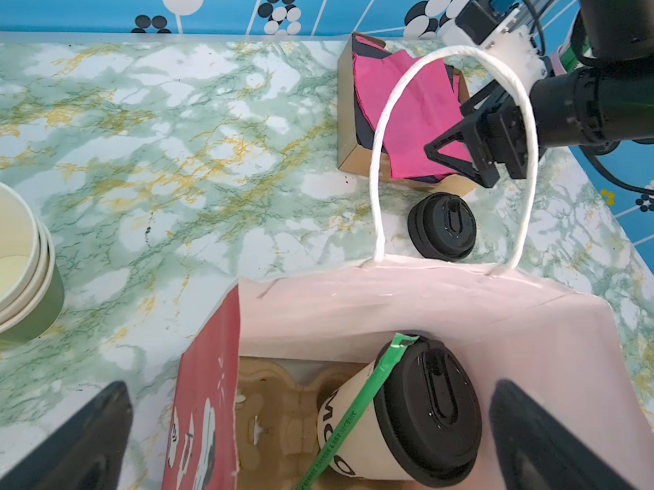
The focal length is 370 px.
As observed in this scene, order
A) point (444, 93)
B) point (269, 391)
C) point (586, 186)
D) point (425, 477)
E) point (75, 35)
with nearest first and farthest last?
point (425, 477) < point (269, 391) < point (75, 35) < point (444, 93) < point (586, 186)

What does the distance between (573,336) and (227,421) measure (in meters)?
0.197

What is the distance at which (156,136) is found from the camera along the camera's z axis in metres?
0.416

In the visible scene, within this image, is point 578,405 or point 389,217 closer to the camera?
point 578,405

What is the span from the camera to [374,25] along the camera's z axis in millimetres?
642

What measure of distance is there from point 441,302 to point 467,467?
0.356 feet

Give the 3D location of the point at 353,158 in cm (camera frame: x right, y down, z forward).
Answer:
(3.5, -11.0, 47.5)

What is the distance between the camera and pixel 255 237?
0.427m

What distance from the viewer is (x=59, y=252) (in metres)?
0.344

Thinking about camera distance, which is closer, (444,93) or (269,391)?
(269,391)

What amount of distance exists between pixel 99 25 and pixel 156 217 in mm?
279

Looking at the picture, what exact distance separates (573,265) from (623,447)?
1.604 feet

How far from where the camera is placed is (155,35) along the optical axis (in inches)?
18.63

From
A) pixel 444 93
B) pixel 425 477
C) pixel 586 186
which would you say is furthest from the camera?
pixel 586 186

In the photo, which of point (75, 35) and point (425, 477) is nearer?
point (425, 477)

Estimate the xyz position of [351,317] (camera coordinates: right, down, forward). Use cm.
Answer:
(1.5, 4.1, 24.6)

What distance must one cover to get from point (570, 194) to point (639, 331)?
8.87 inches

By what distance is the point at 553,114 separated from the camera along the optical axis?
0.965 ft

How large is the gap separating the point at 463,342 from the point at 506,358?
34 mm

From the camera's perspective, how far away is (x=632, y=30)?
0.230 metres

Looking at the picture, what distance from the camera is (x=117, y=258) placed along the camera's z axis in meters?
0.363

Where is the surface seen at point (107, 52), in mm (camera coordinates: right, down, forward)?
(-279, -230, 424)

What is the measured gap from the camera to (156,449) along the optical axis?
333 mm
